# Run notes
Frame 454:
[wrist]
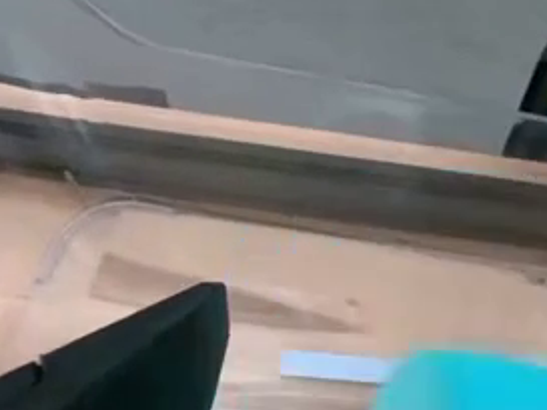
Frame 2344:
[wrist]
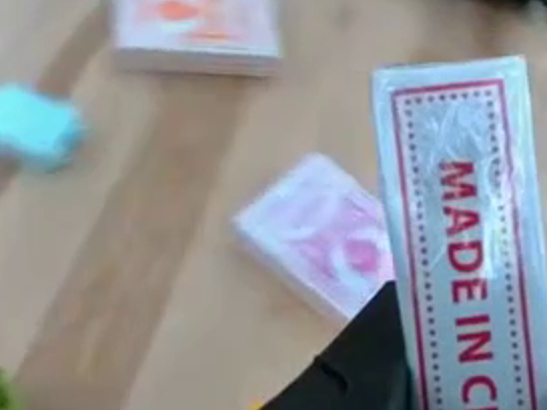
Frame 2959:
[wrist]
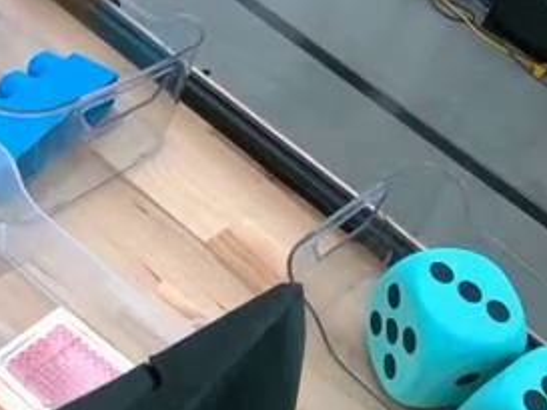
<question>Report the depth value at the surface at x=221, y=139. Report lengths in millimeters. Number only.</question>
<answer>568</answer>
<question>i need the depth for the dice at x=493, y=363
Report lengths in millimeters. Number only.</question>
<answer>386</answer>
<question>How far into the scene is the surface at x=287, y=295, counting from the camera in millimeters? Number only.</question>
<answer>103</answer>
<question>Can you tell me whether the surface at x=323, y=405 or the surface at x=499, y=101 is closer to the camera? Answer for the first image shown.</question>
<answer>surface at x=323, y=405</answer>
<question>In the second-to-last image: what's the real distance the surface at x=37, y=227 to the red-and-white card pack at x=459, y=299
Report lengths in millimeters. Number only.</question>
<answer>292</answer>
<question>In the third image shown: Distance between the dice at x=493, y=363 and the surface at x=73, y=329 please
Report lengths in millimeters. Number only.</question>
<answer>240</answer>
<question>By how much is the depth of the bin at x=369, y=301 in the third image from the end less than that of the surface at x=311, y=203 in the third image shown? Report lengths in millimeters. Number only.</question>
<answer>289</answer>
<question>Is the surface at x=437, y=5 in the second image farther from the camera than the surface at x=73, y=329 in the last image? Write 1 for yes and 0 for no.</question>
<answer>1</answer>
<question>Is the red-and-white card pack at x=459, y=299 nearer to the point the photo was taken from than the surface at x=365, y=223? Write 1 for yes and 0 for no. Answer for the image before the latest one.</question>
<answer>1</answer>
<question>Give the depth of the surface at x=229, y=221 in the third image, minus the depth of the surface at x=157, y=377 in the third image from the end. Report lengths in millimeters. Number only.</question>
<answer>421</answer>
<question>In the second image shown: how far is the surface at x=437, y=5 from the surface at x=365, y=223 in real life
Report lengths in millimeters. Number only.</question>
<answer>229</answer>
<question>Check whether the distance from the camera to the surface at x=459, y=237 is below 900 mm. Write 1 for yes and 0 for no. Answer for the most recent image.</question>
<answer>1</answer>
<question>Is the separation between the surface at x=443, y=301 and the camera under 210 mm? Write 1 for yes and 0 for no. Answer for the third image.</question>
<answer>0</answer>
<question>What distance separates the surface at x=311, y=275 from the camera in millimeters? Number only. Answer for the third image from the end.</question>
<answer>262</answer>
